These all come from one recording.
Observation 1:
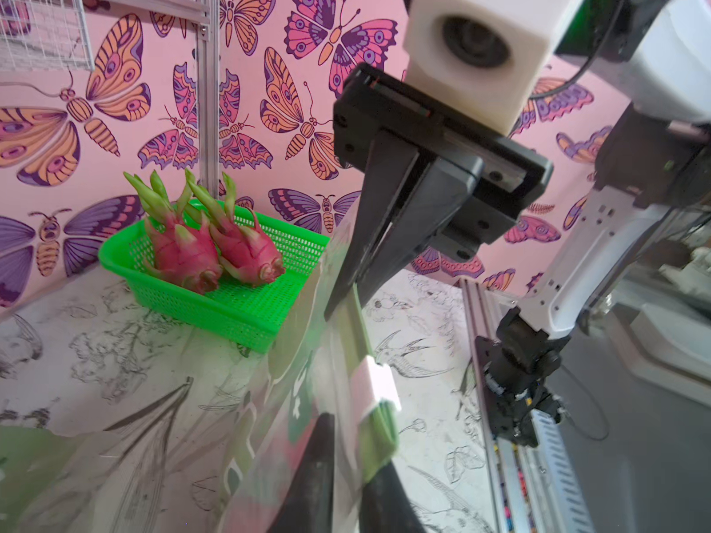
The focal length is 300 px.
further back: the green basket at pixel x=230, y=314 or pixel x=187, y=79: pixel x=187, y=79
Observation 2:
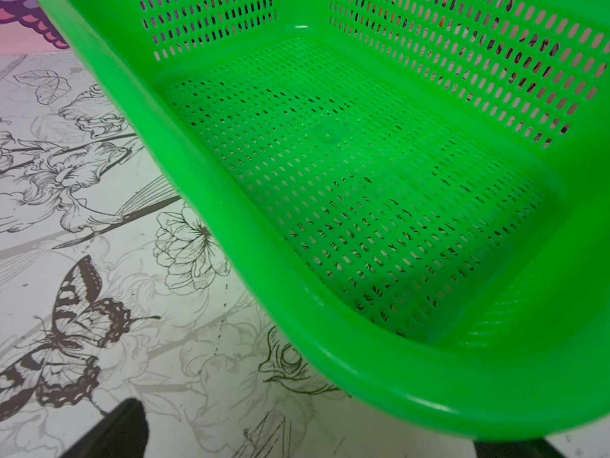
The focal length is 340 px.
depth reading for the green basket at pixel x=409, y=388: 3 inches
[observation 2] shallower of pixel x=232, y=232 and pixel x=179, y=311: pixel x=232, y=232
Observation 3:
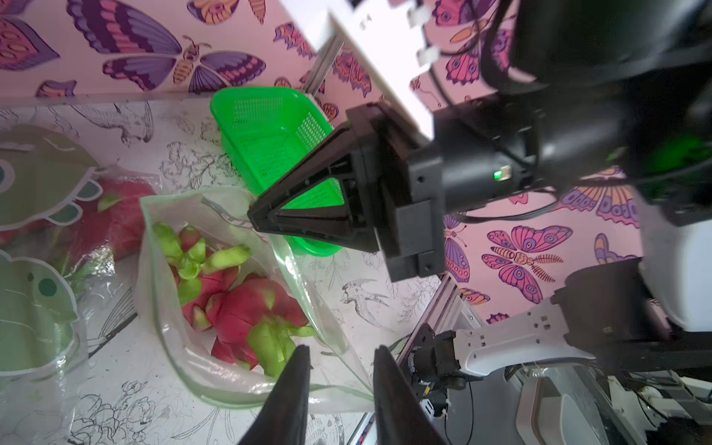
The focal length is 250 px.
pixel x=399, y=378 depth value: 3 inches
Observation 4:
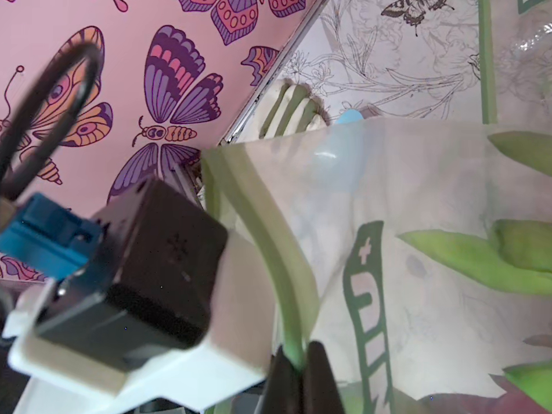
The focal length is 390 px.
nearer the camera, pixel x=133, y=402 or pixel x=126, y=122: pixel x=133, y=402
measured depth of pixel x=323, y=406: 3 inches
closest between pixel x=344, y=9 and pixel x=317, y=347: pixel x=317, y=347
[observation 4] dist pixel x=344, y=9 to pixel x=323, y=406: 20 inches
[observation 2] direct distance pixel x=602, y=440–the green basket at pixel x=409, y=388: 6 inches
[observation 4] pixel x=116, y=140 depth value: 24 inches
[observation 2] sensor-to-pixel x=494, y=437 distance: 3 inches
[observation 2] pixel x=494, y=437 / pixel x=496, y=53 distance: 10 inches
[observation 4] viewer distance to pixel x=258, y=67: 25 inches
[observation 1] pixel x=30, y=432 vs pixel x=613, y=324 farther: pixel x=613, y=324
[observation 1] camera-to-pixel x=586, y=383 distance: 24 inches
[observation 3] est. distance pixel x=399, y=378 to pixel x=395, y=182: 3 inches
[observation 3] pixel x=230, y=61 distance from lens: 23 inches
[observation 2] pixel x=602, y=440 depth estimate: 6 inches
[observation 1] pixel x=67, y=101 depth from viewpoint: 17 inches
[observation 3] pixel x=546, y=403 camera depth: 26 inches
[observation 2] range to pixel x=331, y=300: 3 inches
